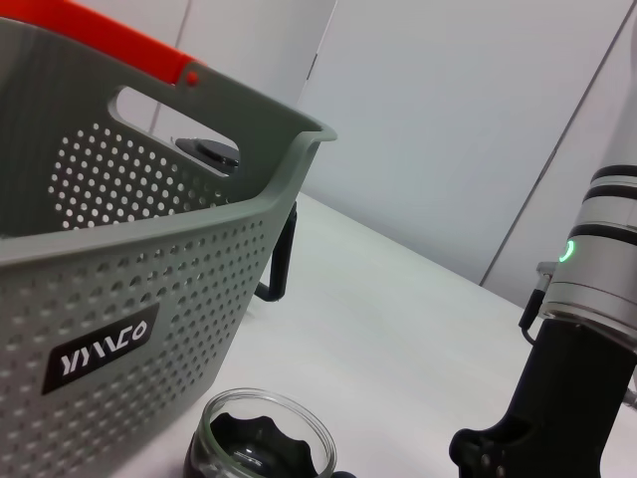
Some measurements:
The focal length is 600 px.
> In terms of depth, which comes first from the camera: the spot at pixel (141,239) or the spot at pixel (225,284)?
the spot at pixel (141,239)
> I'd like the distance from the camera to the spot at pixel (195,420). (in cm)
38.1 centimetres
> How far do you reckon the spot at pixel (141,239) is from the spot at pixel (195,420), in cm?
20.3 centimetres
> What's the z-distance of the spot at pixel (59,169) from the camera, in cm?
46.0 centimetres
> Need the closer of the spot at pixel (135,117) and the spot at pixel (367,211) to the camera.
the spot at pixel (135,117)
